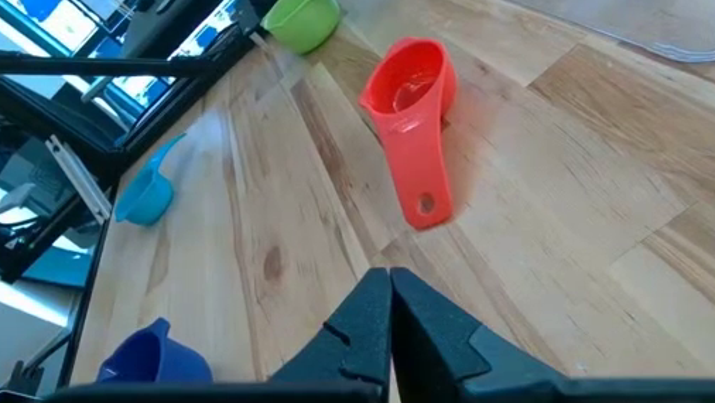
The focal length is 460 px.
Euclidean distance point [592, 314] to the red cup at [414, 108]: 15 cm
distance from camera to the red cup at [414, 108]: 28 cm
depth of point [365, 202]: 30 cm
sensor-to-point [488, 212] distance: 23 cm
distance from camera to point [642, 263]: 18 cm
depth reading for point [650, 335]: 16 cm
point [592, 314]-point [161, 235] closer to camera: point [592, 314]
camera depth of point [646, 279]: 17 cm
